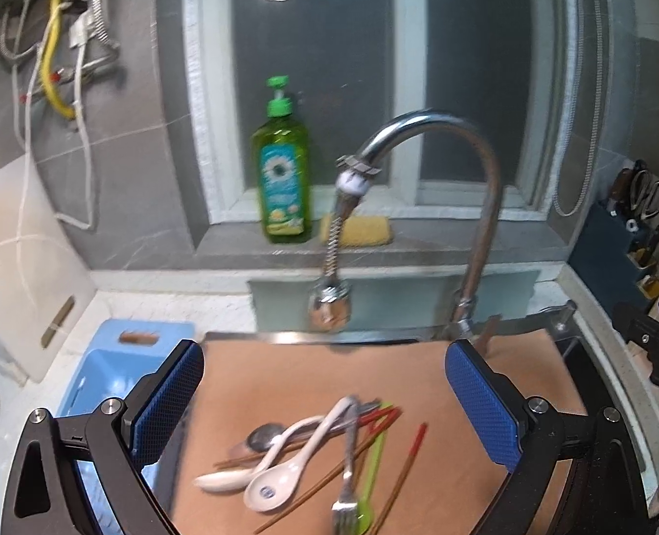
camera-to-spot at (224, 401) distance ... 13.9 in
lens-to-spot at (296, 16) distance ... 15.1 in
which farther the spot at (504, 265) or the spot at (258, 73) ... The spot at (504, 265)
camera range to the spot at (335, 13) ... 15.1 in
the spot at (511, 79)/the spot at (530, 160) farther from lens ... The spot at (530, 160)
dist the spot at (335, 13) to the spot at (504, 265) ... 22.6 in
